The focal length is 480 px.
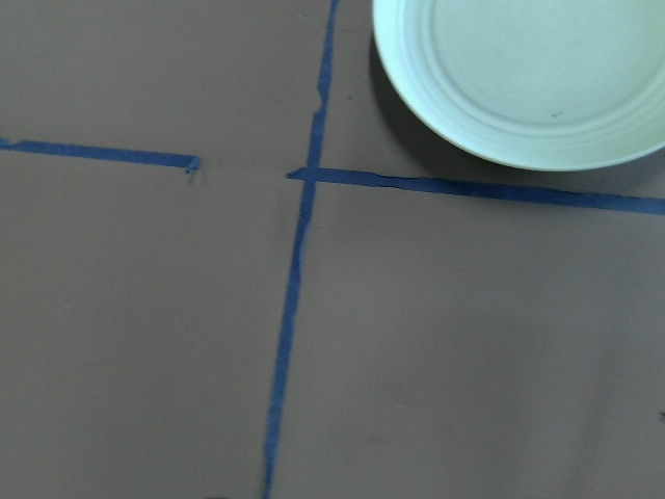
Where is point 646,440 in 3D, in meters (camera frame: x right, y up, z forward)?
(0.187, -0.115, 0.286)

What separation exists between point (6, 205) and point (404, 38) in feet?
1.146

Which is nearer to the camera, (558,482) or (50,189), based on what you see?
(558,482)

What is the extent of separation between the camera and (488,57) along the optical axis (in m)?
0.323

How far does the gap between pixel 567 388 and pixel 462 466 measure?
0.082 metres

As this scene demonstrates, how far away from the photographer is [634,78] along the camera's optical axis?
0.980ft

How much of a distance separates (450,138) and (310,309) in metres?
0.148

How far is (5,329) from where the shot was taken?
39.1 centimetres

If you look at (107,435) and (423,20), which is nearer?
(423,20)

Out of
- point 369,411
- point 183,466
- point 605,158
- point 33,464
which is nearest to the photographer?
point 605,158

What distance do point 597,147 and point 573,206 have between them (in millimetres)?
39

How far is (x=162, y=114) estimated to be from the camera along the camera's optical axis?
38.0 cm

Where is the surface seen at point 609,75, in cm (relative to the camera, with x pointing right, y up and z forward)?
(17.5, 10.9, 30.4)

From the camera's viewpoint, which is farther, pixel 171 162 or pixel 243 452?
pixel 171 162

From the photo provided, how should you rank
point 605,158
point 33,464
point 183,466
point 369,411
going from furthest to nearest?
1. point 33,464
2. point 183,466
3. point 369,411
4. point 605,158

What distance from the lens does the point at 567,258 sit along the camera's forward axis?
1.003 feet

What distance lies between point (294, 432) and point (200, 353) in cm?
8.9

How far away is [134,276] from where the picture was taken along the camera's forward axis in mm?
371

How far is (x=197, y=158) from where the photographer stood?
0.369 metres

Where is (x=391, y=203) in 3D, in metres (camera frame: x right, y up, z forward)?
(0.040, 0.031, 0.334)

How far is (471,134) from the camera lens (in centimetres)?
31.0

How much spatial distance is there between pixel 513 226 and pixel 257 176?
7.25 inches

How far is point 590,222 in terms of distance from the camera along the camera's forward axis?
1.000 ft
